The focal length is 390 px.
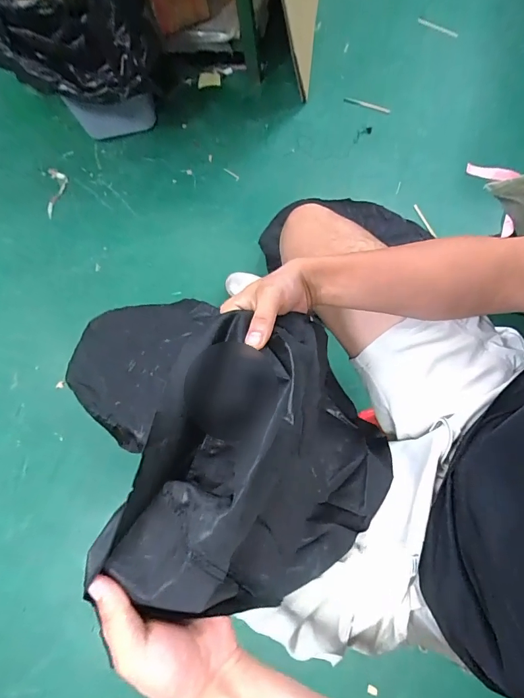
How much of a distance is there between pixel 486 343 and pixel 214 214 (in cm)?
91.9

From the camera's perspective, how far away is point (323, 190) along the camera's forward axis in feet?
4.271

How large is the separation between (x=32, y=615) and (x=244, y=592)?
30.79 inches

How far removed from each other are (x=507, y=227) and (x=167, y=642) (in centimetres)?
113.5

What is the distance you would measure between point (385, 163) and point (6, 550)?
148.3 cm

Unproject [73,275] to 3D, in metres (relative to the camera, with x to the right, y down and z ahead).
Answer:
(-0.513, -0.203, 1.156)

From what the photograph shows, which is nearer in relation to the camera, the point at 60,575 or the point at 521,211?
the point at 521,211

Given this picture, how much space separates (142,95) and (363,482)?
115.9 centimetres

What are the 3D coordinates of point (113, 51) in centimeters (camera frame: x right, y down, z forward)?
(-36.0, -73.4, 102.6)

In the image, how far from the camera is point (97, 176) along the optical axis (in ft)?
4.177

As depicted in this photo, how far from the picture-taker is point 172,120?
51.01 inches

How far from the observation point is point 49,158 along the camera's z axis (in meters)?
1.287

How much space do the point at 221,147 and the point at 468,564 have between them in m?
1.277

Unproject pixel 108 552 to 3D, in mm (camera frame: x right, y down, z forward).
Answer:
(-112, 152, 304)

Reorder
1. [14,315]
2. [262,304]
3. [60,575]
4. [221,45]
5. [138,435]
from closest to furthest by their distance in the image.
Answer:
[262,304] < [138,435] < [60,575] < [14,315] < [221,45]

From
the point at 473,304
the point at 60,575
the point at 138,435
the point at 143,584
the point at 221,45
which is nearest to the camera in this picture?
the point at 143,584

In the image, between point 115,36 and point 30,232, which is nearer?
point 115,36

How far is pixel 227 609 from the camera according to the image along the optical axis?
13.48 inches

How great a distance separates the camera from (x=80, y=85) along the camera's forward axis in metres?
1.092

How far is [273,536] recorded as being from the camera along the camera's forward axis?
1.389ft

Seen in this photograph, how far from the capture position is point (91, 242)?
1.170 m

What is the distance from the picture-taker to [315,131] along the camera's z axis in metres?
1.273

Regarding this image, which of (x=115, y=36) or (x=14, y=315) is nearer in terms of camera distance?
(x=115, y=36)
